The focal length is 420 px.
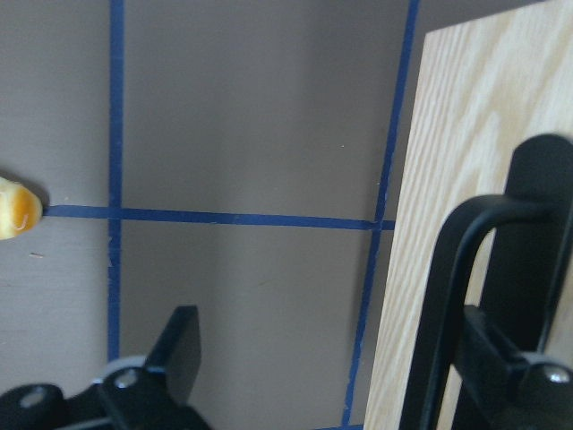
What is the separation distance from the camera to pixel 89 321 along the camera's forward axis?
1.131 ft

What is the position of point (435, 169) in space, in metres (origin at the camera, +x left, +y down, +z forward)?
(-0.071, -0.023, 0.202)

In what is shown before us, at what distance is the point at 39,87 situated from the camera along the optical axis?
0.977 feet

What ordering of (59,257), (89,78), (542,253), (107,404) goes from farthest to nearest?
(59,257) → (89,78) → (542,253) → (107,404)

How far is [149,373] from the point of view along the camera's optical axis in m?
0.098

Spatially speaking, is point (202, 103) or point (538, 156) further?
point (202, 103)

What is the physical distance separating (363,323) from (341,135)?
189 mm

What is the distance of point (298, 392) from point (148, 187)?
0.818 ft

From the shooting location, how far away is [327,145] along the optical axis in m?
0.365

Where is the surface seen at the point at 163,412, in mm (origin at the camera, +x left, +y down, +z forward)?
(25, 38, 81)

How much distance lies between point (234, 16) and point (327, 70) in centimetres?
8.6

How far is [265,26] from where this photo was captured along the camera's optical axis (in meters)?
0.329

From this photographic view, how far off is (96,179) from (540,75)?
29.8 centimetres

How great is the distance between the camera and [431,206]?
20.6cm

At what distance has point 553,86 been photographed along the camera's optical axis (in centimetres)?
13.6

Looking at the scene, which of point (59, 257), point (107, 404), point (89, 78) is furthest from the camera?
point (59, 257)

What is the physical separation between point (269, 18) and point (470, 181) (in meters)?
0.227

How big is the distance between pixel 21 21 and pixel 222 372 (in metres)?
0.323

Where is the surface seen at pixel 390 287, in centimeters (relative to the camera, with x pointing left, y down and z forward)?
(-6.0, 4.1, 24.3)

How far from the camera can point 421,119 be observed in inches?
8.48

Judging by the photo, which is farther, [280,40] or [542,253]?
[280,40]

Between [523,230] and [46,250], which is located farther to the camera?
[46,250]

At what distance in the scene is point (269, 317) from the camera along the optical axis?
38.9cm
